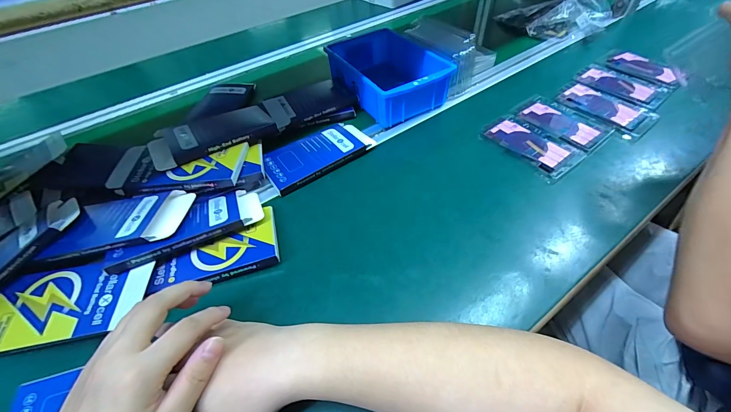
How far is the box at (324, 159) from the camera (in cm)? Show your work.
Edges: (268, 178), (360, 130)
True size ≈ 14.8 cm
Size in the image = √((360 − 268)² + (178 − 130)²) = 104 px
Focal length ≈ 320 px
Depth = focal length × true size / size in the image = 320 × 14.8 / 104 = 45.5 cm
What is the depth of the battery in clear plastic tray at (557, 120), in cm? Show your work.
Edges: (521, 103), (602, 143)
True size ≈ 13.2 cm
Size in the image = √((602 − 521)² + (143 − 103)²) = 90 px
Depth = focal length × true size / size in the image = 320 × 13.2 / 90 = 46.9 cm
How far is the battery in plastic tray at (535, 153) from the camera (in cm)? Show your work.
Edges: (486, 127), (573, 167)
True size ≈ 13.3 cm
Size in the image = √((573 − 486)² + (167 − 127)²) = 96 px
Depth = focal length × true size / size in the image = 320 × 13.3 / 96 = 44.3 cm
